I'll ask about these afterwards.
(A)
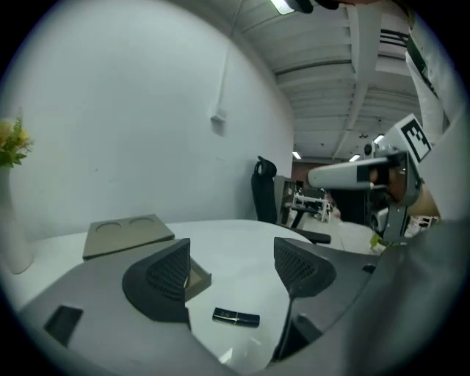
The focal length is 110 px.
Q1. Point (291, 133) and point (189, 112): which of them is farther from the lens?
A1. point (291, 133)

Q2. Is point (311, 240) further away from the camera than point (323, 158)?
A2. No.

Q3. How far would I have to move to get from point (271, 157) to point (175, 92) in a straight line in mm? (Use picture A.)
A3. 1095

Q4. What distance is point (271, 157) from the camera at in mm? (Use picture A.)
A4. 1218

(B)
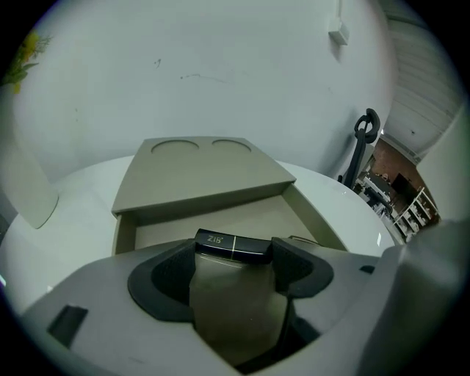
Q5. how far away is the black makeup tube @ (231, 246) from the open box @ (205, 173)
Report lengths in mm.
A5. 93

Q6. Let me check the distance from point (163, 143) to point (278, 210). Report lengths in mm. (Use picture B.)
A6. 245

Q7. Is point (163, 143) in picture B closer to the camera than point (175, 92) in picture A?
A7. Yes.

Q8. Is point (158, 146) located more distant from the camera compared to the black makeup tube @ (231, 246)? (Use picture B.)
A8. Yes.

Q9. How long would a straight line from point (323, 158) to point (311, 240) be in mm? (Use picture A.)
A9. 5008

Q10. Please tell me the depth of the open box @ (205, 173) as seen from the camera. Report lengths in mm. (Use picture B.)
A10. 138

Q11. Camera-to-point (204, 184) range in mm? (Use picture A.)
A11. 589

